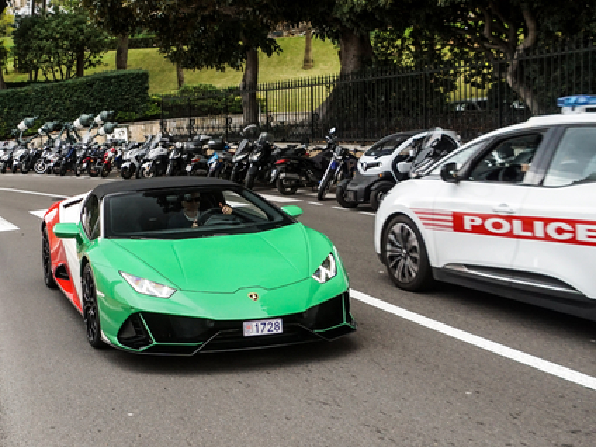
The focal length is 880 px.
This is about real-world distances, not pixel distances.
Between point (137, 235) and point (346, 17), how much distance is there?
62.8ft

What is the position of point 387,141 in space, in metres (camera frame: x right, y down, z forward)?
(1.77, -1.63, 17.43)

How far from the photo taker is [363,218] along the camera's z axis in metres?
15.2

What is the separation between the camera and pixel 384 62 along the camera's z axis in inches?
1162

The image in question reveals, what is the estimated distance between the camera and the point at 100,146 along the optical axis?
3053 cm

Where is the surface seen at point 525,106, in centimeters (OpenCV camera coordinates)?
(509, -263, 1975)

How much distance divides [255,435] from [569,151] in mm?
3398

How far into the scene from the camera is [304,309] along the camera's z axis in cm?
589

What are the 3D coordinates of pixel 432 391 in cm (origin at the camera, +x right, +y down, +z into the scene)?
(82, 103, 537)

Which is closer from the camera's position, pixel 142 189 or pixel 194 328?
pixel 194 328

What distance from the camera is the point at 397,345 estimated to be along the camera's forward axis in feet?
21.3

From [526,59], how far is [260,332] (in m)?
15.3

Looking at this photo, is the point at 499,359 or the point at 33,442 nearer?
the point at 33,442

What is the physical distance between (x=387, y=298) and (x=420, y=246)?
1.90ft

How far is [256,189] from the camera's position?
872 inches

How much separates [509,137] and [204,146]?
1630 centimetres

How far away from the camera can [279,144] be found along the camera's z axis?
2720 cm

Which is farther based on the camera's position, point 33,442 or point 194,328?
point 194,328

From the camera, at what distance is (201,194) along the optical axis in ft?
24.3

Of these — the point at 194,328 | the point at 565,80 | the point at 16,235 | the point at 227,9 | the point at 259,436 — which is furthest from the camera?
the point at 227,9

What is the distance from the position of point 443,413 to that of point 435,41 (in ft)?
87.6

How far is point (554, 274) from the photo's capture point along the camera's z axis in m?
6.41

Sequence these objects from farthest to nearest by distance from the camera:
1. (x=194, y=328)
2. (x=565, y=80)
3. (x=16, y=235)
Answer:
(x=565, y=80) > (x=16, y=235) > (x=194, y=328)
